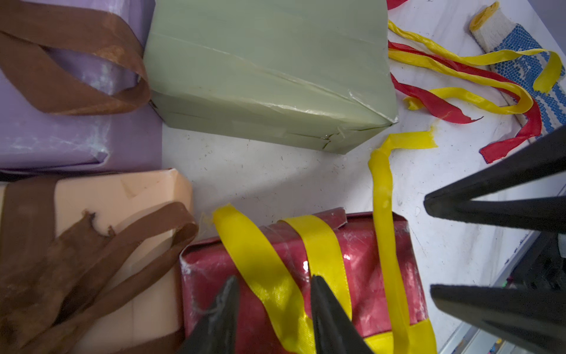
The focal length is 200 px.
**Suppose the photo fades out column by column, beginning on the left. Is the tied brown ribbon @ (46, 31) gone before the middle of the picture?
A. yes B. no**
A.

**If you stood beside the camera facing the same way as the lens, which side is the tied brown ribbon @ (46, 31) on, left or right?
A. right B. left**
B.

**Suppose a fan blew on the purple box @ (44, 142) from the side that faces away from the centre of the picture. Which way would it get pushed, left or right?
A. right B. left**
A.

